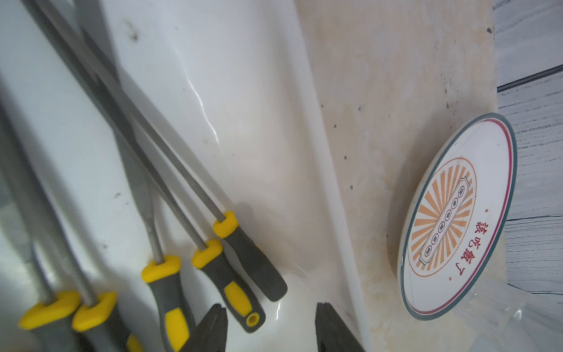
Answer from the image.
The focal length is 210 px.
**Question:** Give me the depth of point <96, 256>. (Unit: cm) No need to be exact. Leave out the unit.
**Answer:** 8

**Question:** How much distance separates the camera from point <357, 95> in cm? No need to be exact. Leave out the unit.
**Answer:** 14

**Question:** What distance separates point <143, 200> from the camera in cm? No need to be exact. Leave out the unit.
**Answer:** 9

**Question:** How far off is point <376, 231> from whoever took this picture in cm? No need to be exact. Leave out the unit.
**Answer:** 18

